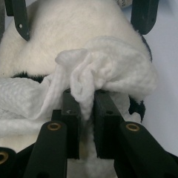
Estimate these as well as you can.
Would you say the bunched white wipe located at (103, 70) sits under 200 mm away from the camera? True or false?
True

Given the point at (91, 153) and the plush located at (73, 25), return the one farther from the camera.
The plush located at (73, 25)

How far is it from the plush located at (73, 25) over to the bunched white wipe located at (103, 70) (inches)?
2.4 in

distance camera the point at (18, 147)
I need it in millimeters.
97 mm

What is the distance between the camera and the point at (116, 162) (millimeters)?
75 mm

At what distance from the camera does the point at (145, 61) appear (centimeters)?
9.5 cm

